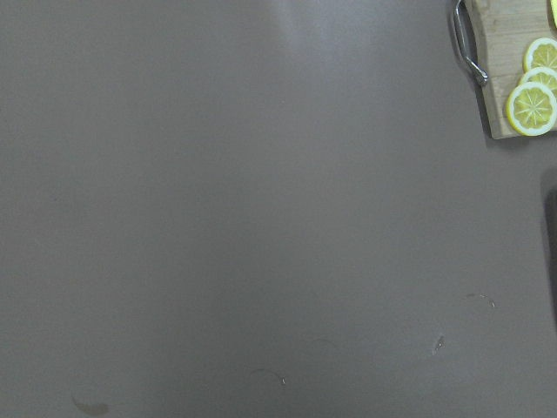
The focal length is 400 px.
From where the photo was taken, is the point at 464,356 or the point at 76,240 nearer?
the point at 76,240

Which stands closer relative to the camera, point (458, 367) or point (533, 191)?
point (458, 367)

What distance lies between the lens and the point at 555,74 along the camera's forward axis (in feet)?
1.428

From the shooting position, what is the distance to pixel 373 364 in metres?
0.402

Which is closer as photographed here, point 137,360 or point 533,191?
point 137,360

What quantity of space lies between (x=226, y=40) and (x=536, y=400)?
1.630 feet

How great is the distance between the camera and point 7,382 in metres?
0.343

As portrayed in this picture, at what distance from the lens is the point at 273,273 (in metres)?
0.390

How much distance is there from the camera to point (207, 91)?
0.391m

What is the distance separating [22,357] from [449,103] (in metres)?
0.481

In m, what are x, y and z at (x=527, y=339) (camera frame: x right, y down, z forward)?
(0.269, 0.138, 0.436)

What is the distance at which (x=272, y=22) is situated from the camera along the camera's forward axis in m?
0.408

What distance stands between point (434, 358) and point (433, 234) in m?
0.127

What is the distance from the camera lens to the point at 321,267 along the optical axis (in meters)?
0.399

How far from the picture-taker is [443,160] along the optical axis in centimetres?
43.2

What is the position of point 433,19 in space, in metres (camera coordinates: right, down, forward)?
(0.169, -0.209, 0.440)

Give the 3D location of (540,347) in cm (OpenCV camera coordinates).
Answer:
(28.4, 14.7, 43.8)

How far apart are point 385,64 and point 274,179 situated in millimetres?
172

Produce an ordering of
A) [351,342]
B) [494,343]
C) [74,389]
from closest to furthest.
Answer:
1. [74,389]
2. [351,342]
3. [494,343]

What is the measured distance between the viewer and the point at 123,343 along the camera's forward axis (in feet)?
1.186

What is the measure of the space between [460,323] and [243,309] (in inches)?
8.99

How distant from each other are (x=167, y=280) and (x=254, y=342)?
0.100 m

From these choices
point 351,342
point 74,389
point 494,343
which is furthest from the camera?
point 494,343
